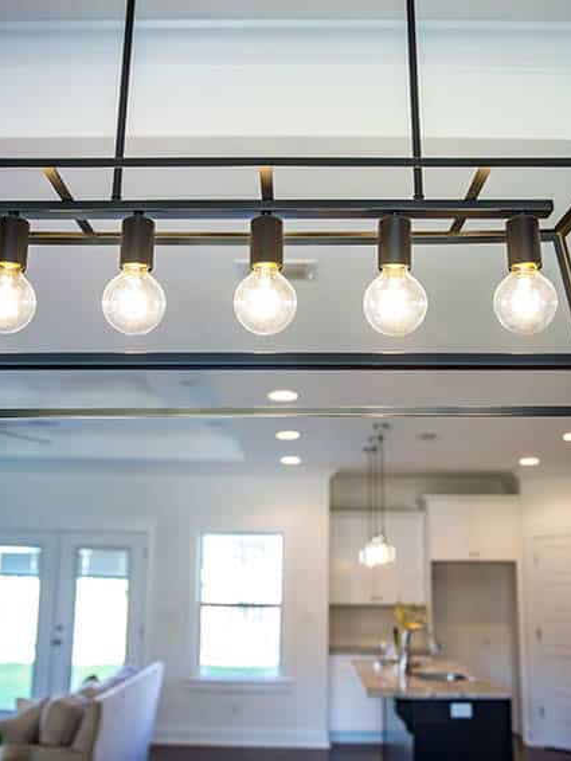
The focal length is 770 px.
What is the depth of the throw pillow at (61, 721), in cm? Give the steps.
Endpoints: (61, 697), (61, 746)
Physical size ≈ 29.3 cm
Size in the image = 746 - 697 = 49 px
Depth = focal length × physical size / size in the image = 770 × 29.3 / 49 = 460.4 cm
